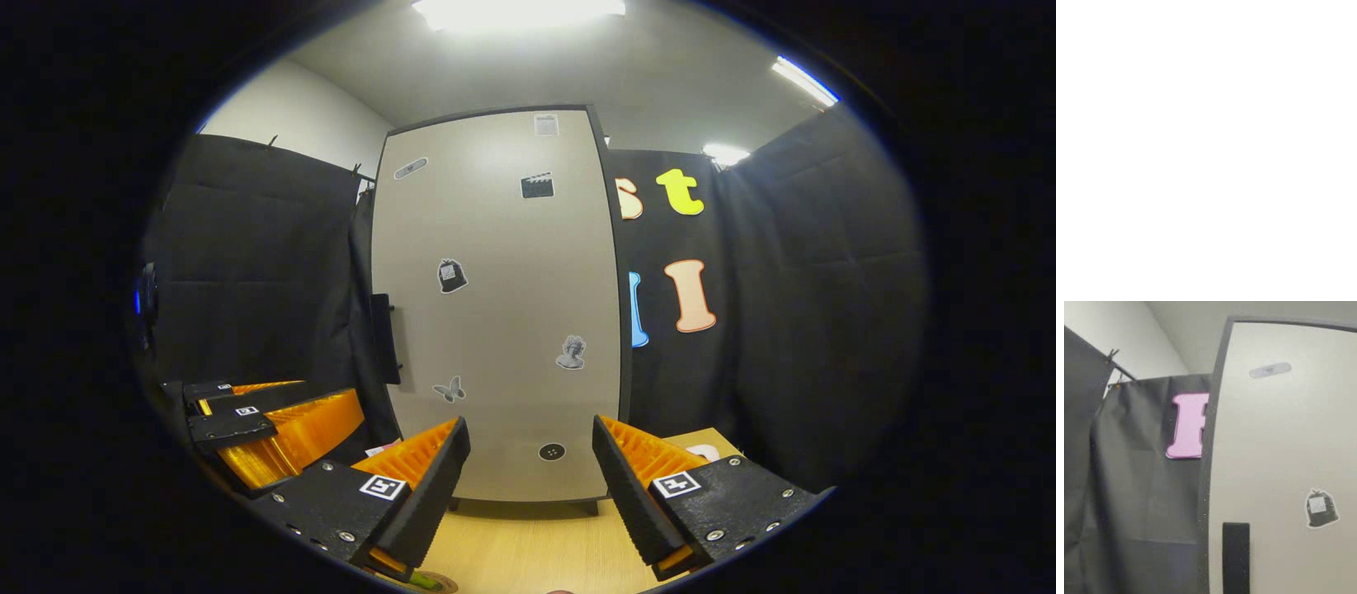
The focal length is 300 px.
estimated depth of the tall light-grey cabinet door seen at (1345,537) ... 0.316 metres
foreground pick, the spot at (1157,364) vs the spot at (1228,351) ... The spot at (1228,351)
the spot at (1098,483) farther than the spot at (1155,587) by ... 0.202 metres
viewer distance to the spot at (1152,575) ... 0.979 metres
